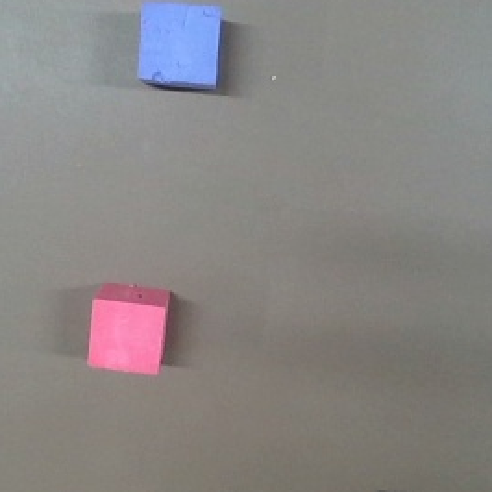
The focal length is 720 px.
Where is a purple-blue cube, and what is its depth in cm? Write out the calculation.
Pixel: (182, 45)
Opposite edges: (177, 88), (182, 3)
Size in the image = sqrt((182 - 177)^2 + (88 - 3)^2) = 85 px
Real size ≈ 6.4 cm
Depth = focal length * real size / size in the image = 720 * 6.4 / 85 = 54.2 cm
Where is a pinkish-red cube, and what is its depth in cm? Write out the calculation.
Pixel: (126, 332)
Opposite edges: (88, 323), (167, 333)
Size in the image = sqrt((167 - 88)^2 + (333 - 323)^2) = 80 px
Real size ≈ 6.6 cm
Depth = focal length * real size / size in the image = 720 * 6.6 / 80 = 59.4 cm
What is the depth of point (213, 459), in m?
0.68
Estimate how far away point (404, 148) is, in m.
0.62
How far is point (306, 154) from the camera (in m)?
0.62
